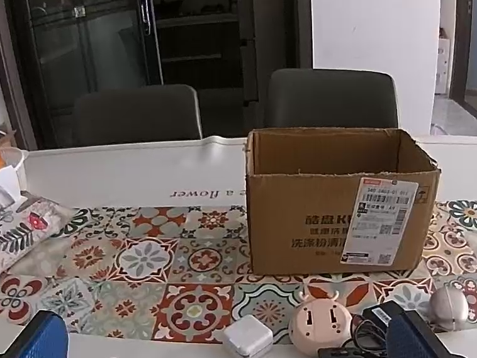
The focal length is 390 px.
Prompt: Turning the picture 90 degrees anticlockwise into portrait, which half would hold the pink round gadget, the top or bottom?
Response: Top

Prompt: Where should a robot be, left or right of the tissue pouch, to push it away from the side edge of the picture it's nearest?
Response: Left

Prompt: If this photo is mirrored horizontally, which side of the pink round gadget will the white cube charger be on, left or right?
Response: Right

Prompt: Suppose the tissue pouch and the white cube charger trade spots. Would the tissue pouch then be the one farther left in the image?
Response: No

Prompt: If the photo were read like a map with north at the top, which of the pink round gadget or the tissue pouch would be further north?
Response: The tissue pouch

